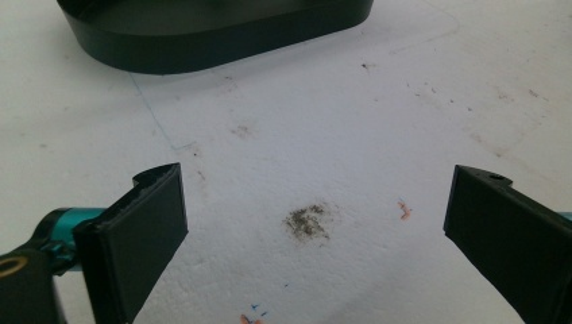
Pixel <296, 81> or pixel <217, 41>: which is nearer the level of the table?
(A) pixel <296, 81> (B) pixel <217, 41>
(A) pixel <296, 81>
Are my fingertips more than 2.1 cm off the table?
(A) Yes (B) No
(A) Yes
